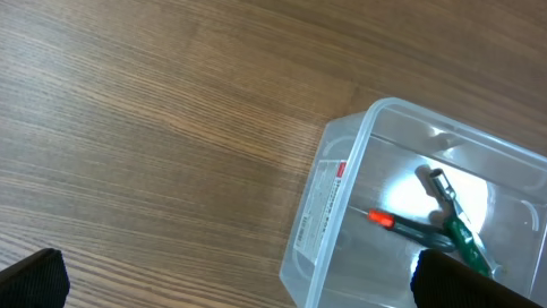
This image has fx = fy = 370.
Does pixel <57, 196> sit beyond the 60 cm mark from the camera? No.
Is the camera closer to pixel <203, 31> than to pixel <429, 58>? Yes.
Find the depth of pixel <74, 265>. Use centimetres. 30.4 cm.
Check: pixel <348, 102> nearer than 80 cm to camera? Yes.
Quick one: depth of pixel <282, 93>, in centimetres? 35.2 cm.
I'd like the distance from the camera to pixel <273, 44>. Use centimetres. 34.8 cm.
